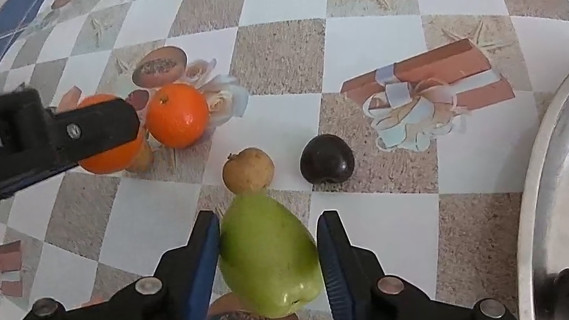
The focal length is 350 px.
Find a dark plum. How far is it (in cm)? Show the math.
Pixel: (327, 160)
Endpoints: (300, 159), (354, 158)
Size in the image = √((354 - 300)² + (159 - 158)²) = 54 px
Real size ≈ 2.7 cm
Depth = focal length × real size / size in the image = 350 × 2.7 / 54 = 17.5 cm
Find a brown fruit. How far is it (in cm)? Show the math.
Pixel: (248, 171)
Endpoints: (222, 173), (274, 167)
Size in the image = √((274 - 222)² + (173 - 167)²) = 52 px
Real size ≈ 2.7 cm
Depth = focal length × real size / size in the image = 350 × 2.7 / 52 = 18.2 cm
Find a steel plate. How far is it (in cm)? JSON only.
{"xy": [550, 139], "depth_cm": 11.8}
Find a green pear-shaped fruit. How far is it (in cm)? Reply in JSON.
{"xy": [269, 255], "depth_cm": 11.0}
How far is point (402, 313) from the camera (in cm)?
6.6
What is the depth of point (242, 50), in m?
0.242
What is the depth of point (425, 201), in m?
0.157
